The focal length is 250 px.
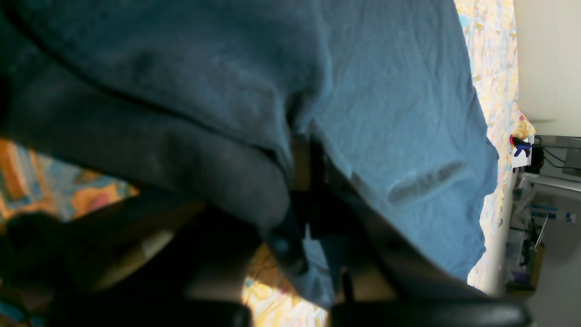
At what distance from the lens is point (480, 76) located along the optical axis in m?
0.40

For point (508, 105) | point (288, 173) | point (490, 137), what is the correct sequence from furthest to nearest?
point (508, 105) > point (490, 137) > point (288, 173)

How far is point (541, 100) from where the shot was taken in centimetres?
70.8

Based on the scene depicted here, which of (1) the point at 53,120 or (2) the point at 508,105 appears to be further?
(2) the point at 508,105

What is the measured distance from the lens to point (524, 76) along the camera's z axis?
688 mm

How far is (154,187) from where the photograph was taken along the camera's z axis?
3.30 inches

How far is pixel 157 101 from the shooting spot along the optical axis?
84mm

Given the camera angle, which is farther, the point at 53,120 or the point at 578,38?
the point at 578,38

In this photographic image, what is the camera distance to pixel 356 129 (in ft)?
0.57

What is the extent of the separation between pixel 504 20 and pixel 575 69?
0.29m

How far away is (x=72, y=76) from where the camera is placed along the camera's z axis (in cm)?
7.2

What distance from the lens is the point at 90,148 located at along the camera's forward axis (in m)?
0.07

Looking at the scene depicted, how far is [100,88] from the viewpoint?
0.08 meters

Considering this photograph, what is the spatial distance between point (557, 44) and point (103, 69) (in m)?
0.92

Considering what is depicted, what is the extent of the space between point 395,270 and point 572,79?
944 millimetres

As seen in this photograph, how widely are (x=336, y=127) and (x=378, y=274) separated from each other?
0.12 m

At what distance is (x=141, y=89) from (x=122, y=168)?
27mm

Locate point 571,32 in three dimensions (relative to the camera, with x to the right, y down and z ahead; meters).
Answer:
(0.654, -0.315, 0.565)

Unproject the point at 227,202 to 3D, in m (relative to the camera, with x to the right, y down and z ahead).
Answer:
(-0.024, 0.013, 0.087)

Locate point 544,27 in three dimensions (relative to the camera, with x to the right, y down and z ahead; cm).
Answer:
(60.7, -33.6, 58.5)

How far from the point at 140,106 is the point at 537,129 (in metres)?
1.09

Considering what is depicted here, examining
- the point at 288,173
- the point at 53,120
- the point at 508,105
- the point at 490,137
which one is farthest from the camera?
the point at 508,105

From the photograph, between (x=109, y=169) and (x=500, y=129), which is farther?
(x=500, y=129)
